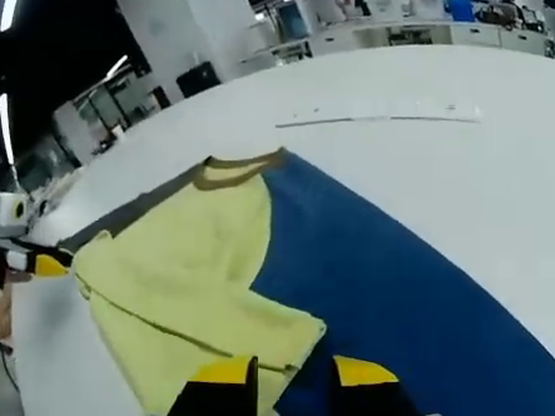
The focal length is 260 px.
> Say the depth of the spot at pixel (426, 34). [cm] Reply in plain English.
From the viewpoint of this photo, the spot at pixel (426, 34) is 310.4cm away.
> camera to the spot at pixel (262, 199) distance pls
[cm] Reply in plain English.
The spot at pixel (262, 199) lies at roughly 24.4cm from the camera.
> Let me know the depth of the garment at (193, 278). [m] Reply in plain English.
The garment at (193, 278) sits 0.192m from the camera.
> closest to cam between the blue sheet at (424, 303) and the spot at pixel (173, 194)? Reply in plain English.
Out of the blue sheet at (424, 303) and the spot at pixel (173, 194), closest to the camera is the blue sheet at (424, 303).
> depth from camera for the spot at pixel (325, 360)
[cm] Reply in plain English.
The range from the camera to the spot at pixel (325, 360) is 12.0cm.
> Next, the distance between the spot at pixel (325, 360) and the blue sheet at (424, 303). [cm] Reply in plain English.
Between the spot at pixel (325, 360) and the blue sheet at (424, 303), the distance is 6.2cm.
